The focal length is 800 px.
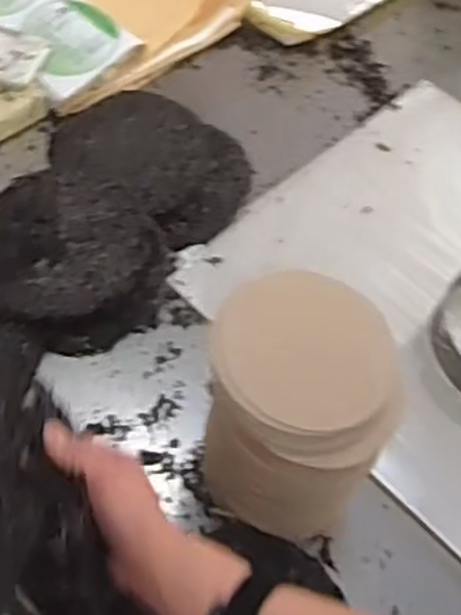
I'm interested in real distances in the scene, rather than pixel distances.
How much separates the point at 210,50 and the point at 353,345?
0.634m

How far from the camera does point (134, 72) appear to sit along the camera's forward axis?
1084mm

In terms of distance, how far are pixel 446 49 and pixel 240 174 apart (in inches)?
17.88

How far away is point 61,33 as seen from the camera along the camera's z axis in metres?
1.030

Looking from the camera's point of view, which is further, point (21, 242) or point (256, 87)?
point (256, 87)

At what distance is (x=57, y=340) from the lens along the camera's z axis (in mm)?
865

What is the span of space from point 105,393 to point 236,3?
61.2 centimetres

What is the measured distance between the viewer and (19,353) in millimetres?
841

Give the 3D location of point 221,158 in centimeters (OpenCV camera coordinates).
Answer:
(-1.1, -19.0, 99.9)

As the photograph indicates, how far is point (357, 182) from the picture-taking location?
1.031 metres

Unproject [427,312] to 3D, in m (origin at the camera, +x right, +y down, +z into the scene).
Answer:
(0.225, 0.001, 0.955)

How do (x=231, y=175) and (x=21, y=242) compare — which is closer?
(x=21, y=242)

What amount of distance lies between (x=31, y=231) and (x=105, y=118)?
21.7 cm

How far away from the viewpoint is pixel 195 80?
43.15 inches

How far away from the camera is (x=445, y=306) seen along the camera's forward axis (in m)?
0.953

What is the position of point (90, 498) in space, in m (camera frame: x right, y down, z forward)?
(-0.091, 0.119, 0.531)

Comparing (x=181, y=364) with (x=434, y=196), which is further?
(x=434, y=196)

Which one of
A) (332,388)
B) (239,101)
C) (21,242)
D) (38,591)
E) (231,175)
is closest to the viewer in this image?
(332,388)

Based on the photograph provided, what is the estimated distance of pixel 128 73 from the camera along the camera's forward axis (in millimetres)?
1080

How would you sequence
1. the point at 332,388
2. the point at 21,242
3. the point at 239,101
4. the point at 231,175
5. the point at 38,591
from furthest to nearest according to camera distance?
the point at 239,101
the point at 231,175
the point at 21,242
the point at 38,591
the point at 332,388

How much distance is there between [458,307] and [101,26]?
0.584m

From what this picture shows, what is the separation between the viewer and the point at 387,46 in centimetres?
119.1

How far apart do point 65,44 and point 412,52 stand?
0.531 meters
